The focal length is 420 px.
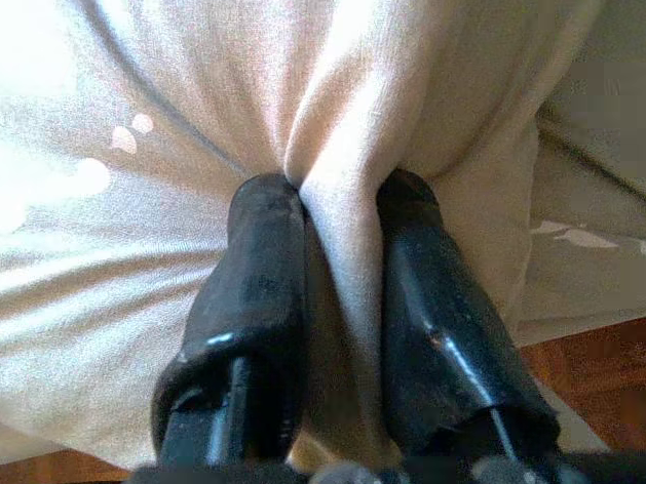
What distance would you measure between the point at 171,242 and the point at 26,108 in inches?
1.75

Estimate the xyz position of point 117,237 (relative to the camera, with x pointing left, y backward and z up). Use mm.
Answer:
(48, -97, 1)

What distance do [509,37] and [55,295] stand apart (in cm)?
12.1

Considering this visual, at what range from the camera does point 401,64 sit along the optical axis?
6.2 centimetres

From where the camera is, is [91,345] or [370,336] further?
[91,345]

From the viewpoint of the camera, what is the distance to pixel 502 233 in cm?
11.2

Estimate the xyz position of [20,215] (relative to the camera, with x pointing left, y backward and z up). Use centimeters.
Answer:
(7.4, -10.1, 0.6)

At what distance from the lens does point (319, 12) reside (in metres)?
0.07

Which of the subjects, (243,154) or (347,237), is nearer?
(347,237)

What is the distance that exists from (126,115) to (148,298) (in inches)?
1.66

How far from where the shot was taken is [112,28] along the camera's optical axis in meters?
0.09

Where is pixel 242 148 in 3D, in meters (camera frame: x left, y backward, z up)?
(0.017, -0.088, 0.020)

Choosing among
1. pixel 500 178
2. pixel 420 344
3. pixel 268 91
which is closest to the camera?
pixel 420 344

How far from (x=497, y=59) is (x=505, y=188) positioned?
0.109ft

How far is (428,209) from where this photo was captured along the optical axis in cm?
6.9

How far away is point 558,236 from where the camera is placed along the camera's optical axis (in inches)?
5.04

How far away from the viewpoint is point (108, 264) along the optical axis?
0.10 metres

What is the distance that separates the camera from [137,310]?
0.320ft

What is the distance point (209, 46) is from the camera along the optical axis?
0.08 meters

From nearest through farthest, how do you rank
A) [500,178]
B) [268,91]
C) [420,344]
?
[420,344] < [268,91] < [500,178]

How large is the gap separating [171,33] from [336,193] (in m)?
0.05

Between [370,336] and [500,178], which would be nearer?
[370,336]

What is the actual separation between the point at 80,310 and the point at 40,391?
0.075ft
